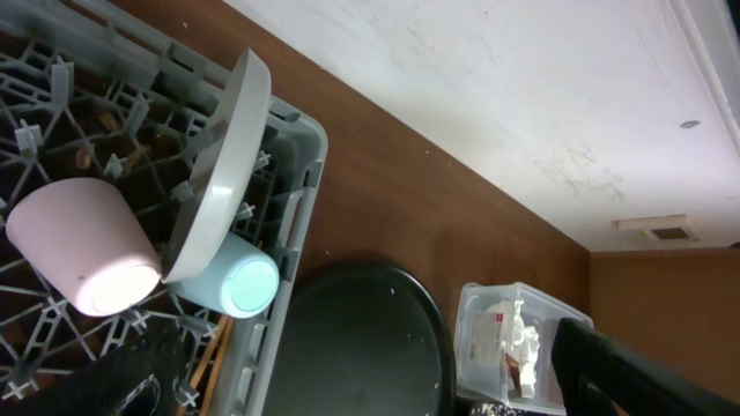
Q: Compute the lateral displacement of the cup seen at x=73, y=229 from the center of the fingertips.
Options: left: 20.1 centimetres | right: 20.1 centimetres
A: left: 20.1 centimetres
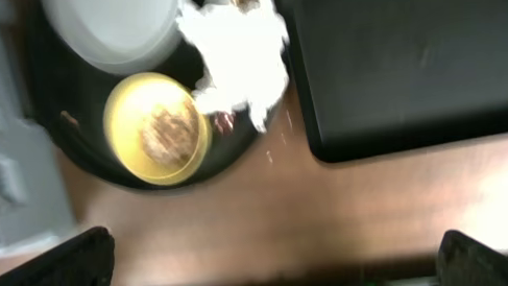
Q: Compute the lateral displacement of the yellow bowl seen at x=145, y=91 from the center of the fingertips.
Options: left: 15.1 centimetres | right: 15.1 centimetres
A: left: 15.1 centimetres
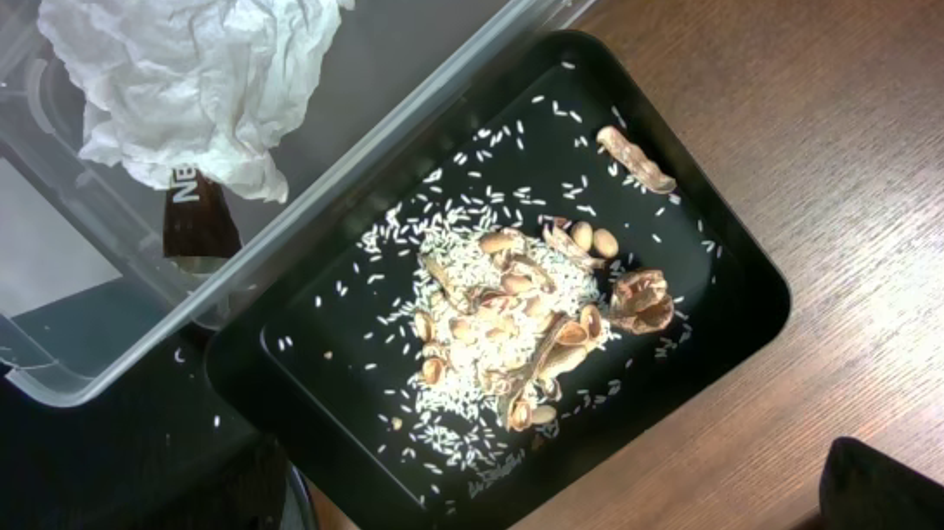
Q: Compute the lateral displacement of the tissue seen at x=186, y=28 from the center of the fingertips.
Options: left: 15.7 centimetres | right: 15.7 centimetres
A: left: 15.7 centimetres
